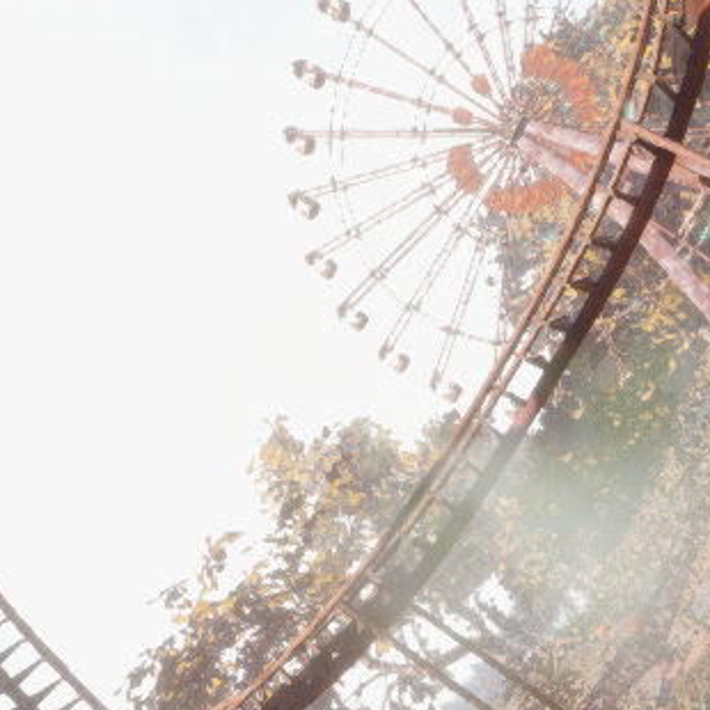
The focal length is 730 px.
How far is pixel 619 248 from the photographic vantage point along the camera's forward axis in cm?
1381

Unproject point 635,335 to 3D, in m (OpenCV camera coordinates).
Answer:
(27.22, -1.59, 68.57)

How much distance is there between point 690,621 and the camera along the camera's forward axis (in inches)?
1309

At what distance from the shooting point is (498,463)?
14.6 m

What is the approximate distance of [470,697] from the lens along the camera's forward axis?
1248 centimetres

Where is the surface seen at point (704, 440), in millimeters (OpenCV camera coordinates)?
(34583, 8631, 68304)

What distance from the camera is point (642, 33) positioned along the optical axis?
40.9ft

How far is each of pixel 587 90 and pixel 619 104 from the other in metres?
48.1

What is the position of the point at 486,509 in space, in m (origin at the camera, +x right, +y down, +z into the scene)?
(10.92, 12.81, 57.70)

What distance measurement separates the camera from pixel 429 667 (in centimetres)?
1284

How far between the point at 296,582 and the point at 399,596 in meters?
34.6

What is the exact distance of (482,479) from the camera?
47.8 ft

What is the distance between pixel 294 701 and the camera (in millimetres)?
15036

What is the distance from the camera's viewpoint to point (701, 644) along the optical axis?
2357cm
